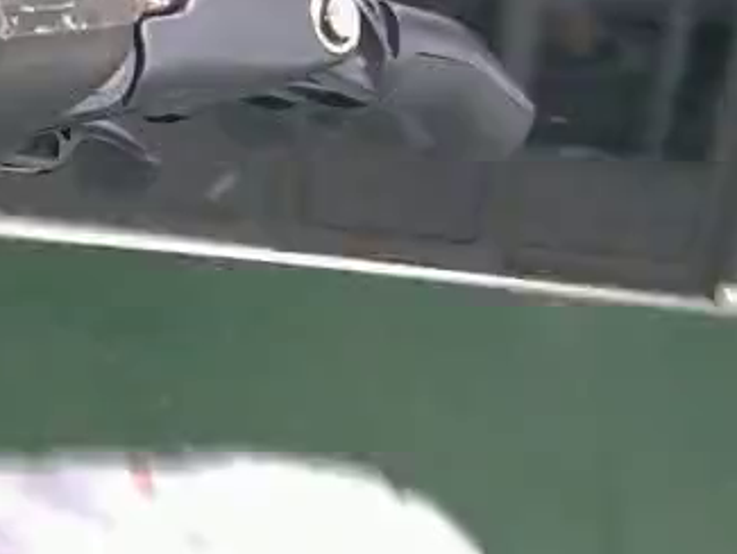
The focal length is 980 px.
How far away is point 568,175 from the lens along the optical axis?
2.631 metres

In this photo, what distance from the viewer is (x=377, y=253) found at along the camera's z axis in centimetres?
274.3

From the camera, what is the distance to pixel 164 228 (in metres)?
2.788

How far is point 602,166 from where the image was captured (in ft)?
8.568

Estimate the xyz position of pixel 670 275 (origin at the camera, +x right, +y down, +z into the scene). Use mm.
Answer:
(778, 5, 2653)

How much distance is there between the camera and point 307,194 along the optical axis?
107.53 inches

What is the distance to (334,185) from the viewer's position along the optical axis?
2.715 metres

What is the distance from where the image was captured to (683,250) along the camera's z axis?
2.645 m

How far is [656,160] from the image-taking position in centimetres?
259.0

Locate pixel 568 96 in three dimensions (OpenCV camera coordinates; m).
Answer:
(0.490, -0.446, 2.573)

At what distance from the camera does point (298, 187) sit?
273.0cm

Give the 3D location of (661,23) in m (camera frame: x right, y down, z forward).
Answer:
(0.689, -0.598, 2.490)
